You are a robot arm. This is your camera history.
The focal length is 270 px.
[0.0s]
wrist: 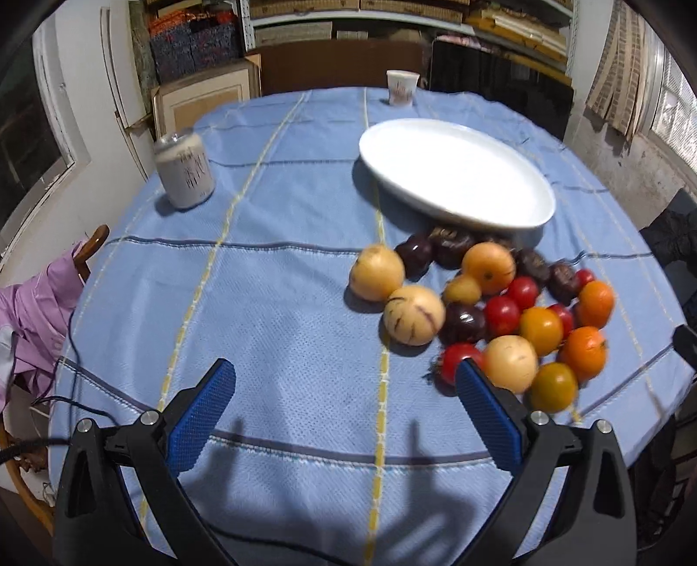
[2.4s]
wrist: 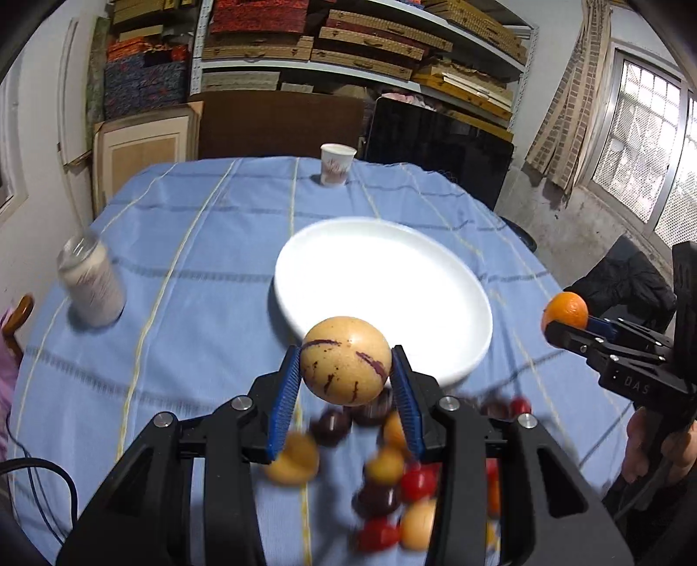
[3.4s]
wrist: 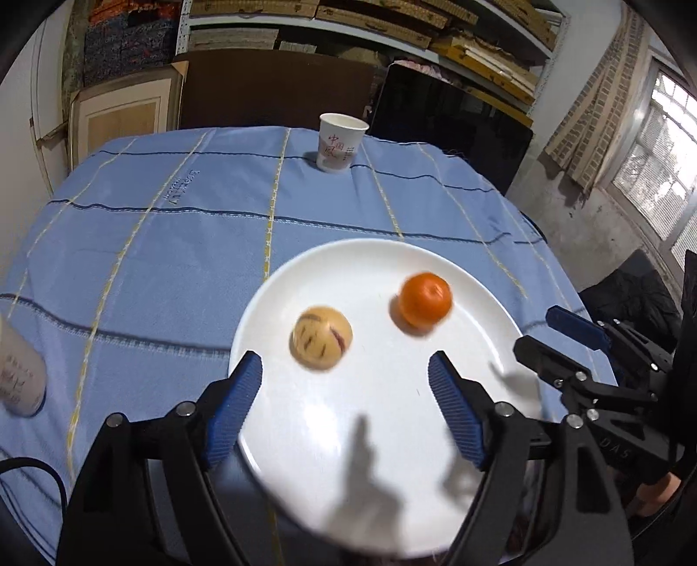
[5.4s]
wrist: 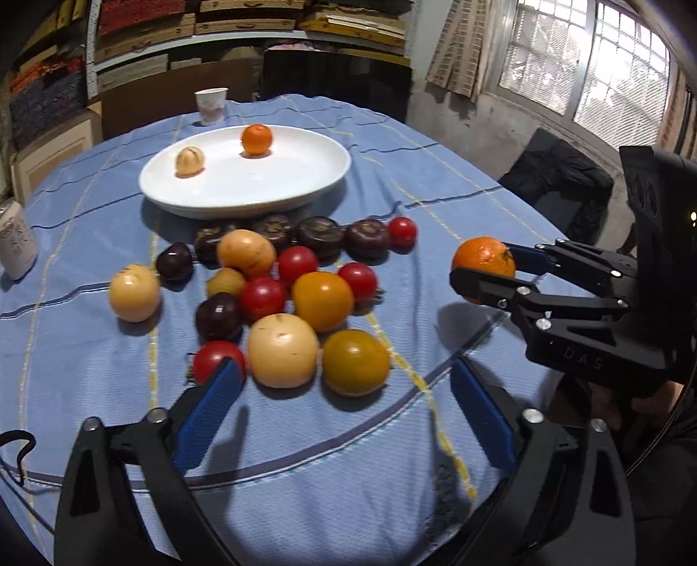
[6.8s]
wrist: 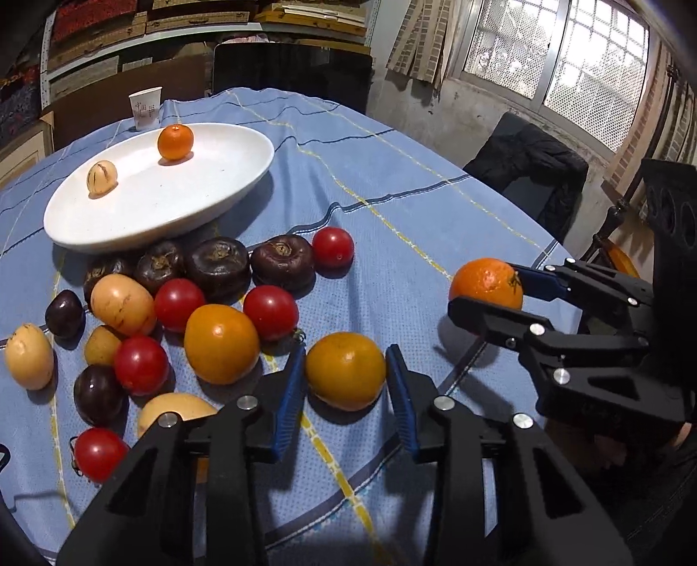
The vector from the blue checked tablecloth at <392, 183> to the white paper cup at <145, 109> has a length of 0.497 metres.
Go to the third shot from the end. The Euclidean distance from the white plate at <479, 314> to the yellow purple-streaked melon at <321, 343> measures 0.171 metres.
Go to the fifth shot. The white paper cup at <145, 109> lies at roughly 0.324 metres from the camera.
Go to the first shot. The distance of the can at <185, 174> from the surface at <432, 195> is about 0.282 metres.
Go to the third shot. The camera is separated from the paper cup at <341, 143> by 0.351 metres.
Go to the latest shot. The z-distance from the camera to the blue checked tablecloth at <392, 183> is 0.303 metres.
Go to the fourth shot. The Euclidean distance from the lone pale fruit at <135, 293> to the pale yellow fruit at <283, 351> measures 0.110 metres.
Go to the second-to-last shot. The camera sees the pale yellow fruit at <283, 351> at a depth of 0.129 metres.
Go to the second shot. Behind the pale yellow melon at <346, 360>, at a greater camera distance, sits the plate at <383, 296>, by 0.217 metres.
